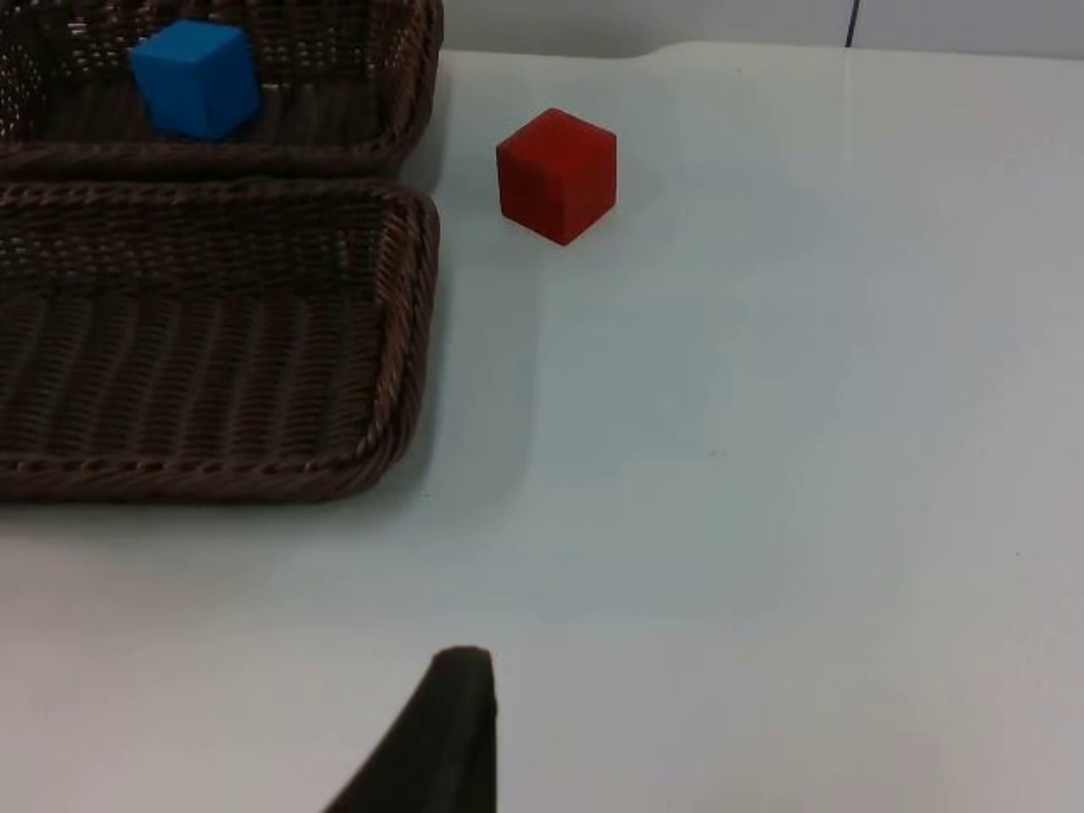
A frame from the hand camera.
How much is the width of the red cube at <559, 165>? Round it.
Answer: 8cm
